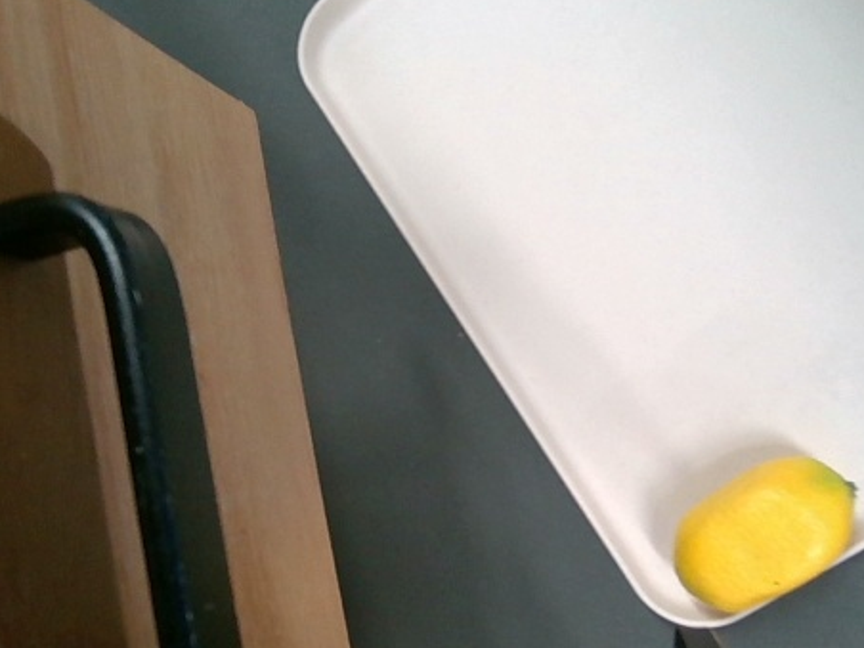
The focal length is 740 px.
If the frame were rotated by one half-turn, where would the lemon sit relative to the handle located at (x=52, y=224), right or left? Return JSON. -> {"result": "left"}
If a lamp at the camera lit two equally pale objects, which would get more light, the handle or the lemon? Return JSON. -> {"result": "the handle"}
If depth is the z coordinate along the optical axis, pointing away from the lens, is the depth of the handle lower than that of the lemon? Return JSON. -> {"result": "yes"}
If the wrist camera were aimed at the handle, which way should it pan to aim at the lemon, right or left? Return JSON. -> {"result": "right"}
Moving your eyes upward from the bottom of the picture, which do you hit first: the handle or the lemon? Return JSON. -> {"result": "the lemon"}
